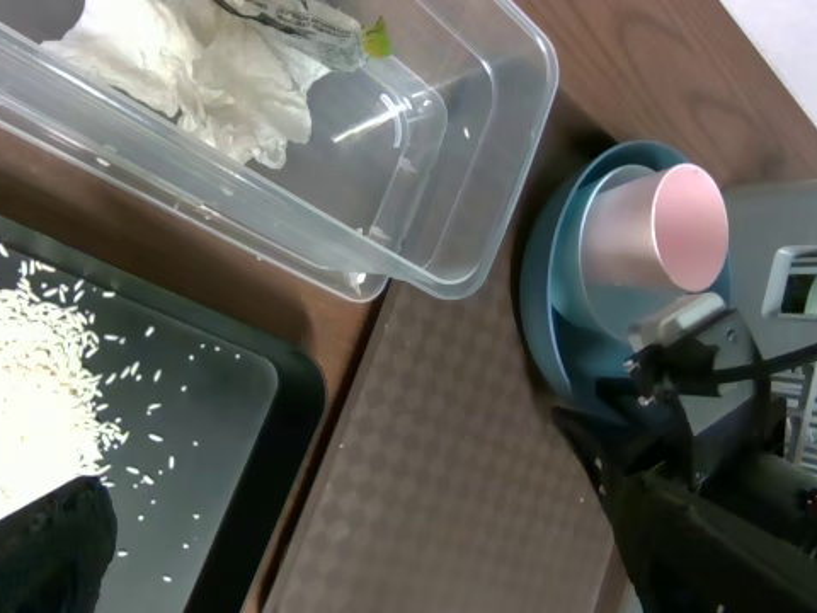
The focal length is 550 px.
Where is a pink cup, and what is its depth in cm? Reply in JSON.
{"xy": [656, 232], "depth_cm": 31.7}
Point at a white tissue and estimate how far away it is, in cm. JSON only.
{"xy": [191, 58], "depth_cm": 23.6}
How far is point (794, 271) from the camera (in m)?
0.43
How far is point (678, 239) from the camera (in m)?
0.33
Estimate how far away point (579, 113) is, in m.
0.41
